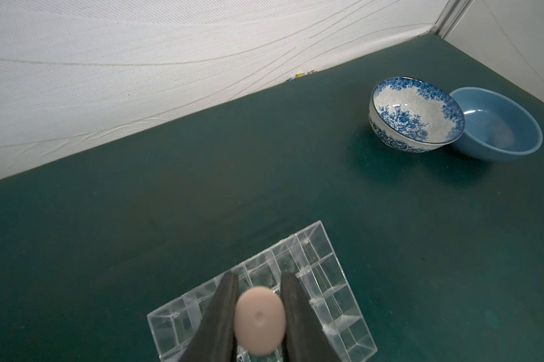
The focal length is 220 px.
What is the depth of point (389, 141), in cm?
27.6
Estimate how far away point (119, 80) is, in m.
0.27
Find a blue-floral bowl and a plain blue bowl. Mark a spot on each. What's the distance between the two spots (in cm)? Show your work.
Blue-floral bowl: pixel (416, 113), depth ≈ 30.2 cm
Plain blue bowl: pixel (497, 123), depth ≈ 31.1 cm
Offset in the image plane ≈ 12.5 cm
Depth offset = 31.1 − 30.2 = 0.9 cm
Distance = √(offset in the image plane² + depth offset²) = √(12.5² + 0.9²) = 12.5 cm
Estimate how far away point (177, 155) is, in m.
0.30
